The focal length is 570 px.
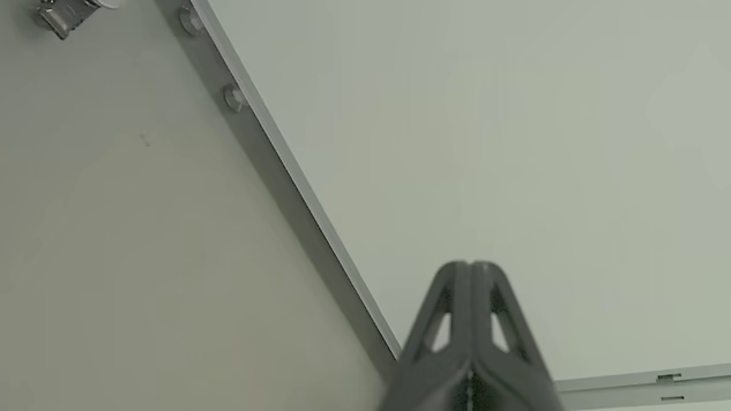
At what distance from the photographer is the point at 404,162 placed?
75.0 cm

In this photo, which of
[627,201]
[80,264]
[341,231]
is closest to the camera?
[80,264]

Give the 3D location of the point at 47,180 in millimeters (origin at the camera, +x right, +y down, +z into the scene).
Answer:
(-263, -18, 522)

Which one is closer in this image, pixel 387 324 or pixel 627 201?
pixel 627 201

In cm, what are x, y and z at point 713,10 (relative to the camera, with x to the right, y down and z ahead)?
(34.0, -19.4, 53.9)

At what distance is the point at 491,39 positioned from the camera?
2.087 ft

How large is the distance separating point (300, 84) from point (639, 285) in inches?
20.02

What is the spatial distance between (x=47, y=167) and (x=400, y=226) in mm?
424

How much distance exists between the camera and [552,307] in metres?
0.775

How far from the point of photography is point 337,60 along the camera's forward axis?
2.344 ft

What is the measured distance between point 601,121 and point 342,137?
0.323 metres

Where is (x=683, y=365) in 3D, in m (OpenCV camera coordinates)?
(0.460, 0.228, 0.743)

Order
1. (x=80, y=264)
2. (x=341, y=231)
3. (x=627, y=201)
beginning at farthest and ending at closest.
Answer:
(x=341, y=231)
(x=627, y=201)
(x=80, y=264)

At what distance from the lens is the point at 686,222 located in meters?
0.648

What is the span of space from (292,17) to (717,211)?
549 mm

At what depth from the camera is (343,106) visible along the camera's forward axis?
2.439 ft

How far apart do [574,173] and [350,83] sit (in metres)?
0.292

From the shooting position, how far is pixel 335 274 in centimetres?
88.3

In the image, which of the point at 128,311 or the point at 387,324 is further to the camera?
the point at 387,324

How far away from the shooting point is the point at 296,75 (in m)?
0.744

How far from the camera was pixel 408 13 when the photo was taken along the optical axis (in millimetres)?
656

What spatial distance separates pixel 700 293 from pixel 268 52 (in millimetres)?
628

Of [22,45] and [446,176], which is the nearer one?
[22,45]
